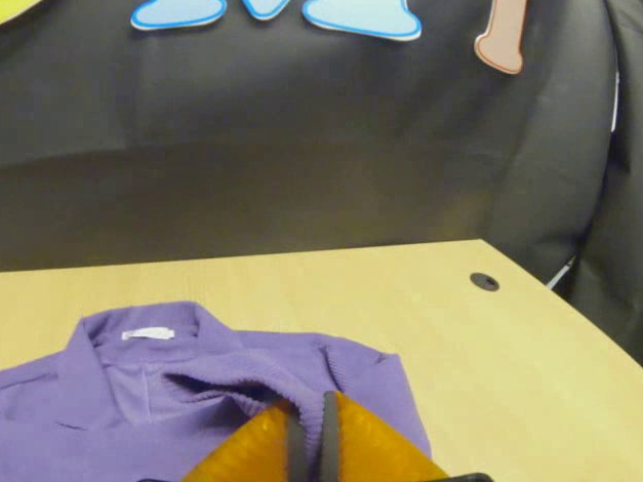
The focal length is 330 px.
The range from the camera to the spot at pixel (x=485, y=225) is 25.5 inches.
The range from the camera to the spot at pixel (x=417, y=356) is 13.5 inches.
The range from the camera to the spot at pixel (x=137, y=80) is 12.6 inches.
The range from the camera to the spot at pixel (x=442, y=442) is 9.2 inches.
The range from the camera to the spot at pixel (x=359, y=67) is 14.9 inches.
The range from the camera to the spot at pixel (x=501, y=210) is 24.5 inches.
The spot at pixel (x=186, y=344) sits 11.6 inches from the camera.
